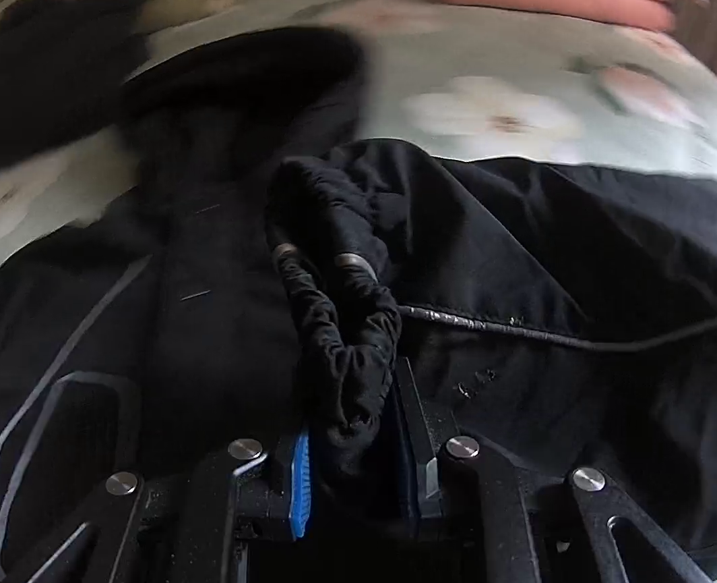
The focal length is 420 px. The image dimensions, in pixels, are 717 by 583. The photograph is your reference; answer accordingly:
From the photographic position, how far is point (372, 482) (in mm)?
85

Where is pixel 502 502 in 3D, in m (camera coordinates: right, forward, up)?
(0.025, 0.062, -0.037)

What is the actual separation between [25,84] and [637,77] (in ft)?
2.783

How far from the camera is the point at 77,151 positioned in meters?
0.353

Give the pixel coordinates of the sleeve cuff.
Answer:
[343, 301]

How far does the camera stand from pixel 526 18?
537 mm

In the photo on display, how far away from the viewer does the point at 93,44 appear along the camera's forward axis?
377mm

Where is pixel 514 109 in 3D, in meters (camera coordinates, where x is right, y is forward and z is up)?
(0.158, 0.367, 0.180)

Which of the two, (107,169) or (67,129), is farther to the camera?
(67,129)

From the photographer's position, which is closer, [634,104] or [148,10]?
[634,104]

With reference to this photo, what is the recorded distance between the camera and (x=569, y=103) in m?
0.380

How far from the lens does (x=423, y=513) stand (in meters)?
0.064

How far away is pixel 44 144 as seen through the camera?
37.7cm

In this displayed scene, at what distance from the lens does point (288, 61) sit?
1.034 feet

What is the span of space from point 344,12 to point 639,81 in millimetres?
455

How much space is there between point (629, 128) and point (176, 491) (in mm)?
493

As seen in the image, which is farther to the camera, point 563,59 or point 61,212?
point 563,59

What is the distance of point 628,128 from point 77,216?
22.00 inches
